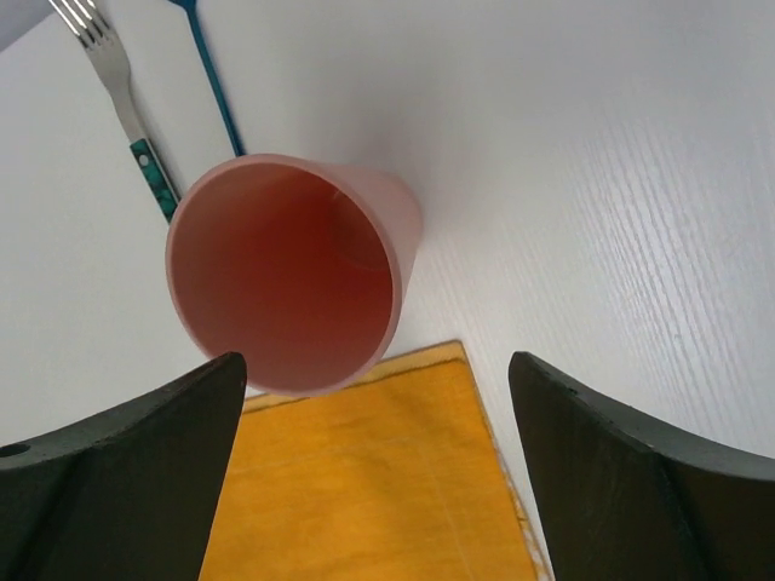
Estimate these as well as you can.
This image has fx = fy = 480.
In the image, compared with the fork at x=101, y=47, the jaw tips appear lower.
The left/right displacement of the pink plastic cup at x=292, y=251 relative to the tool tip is 5 centimetres to the left.
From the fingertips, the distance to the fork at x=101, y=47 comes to 28 centimetres.
